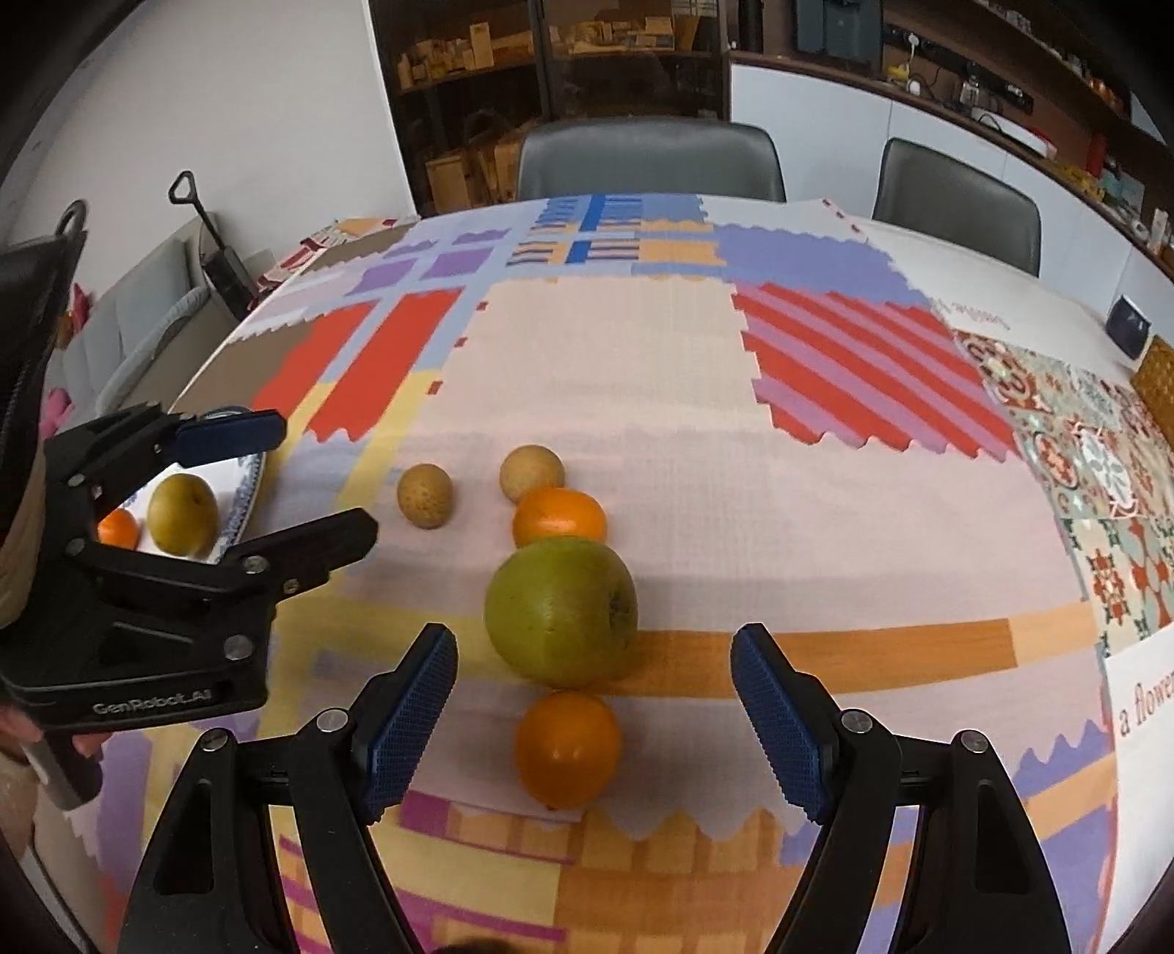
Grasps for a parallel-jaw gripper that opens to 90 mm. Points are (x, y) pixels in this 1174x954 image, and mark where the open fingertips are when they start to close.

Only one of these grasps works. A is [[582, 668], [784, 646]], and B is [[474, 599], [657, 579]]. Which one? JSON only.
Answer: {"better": "B", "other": "finger_hits_object"}

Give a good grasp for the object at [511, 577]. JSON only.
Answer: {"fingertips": [[471, 635], [664, 622]]}

